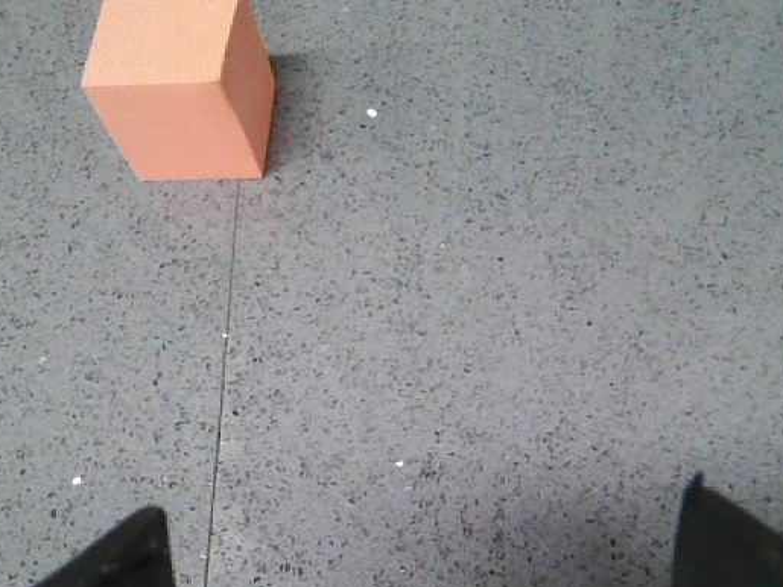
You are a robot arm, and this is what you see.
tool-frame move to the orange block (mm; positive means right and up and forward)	(-98, 62, 224)
